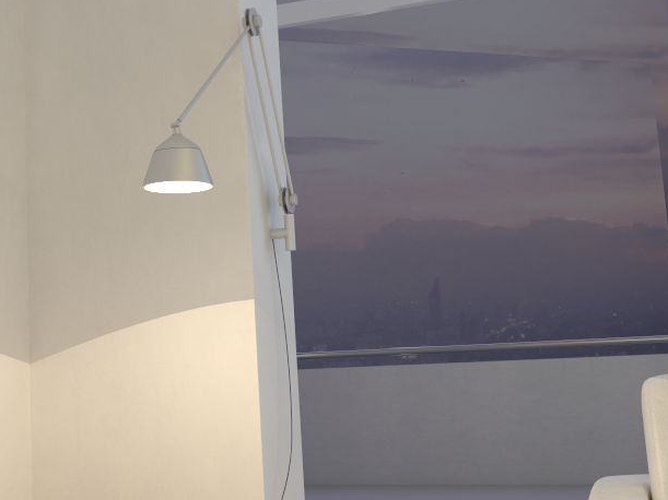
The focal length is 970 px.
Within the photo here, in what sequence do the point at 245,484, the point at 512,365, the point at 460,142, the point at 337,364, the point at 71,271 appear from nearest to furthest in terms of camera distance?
the point at 245,484 < the point at 71,271 < the point at 512,365 < the point at 337,364 < the point at 460,142

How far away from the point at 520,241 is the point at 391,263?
161 cm

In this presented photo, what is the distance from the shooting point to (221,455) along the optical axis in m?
2.63

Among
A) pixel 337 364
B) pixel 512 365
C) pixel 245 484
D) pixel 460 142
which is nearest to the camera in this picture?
pixel 245 484

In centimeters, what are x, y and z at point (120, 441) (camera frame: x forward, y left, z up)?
(271, 60, -54)

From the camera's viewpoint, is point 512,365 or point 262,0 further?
point 512,365

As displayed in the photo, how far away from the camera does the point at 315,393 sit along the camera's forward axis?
21.0 feet

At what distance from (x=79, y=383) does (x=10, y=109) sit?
833 mm

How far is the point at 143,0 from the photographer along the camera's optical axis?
110 inches

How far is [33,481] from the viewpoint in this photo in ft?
9.11

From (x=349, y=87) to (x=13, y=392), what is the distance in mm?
7718

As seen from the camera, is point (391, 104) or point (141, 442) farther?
point (391, 104)

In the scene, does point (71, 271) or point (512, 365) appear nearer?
point (71, 271)

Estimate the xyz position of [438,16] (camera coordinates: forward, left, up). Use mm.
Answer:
(11127, -1201, 2679)

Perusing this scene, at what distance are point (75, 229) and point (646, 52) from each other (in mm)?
10893

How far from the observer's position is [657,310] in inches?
449

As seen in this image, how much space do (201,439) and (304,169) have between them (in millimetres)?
7235

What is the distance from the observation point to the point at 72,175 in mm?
2814

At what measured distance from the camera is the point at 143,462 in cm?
269

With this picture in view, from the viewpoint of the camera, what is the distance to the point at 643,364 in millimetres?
5883

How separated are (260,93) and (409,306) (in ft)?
24.6

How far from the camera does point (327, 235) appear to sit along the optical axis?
978 cm

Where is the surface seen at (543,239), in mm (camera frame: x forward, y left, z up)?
(10868, -2297, 120)
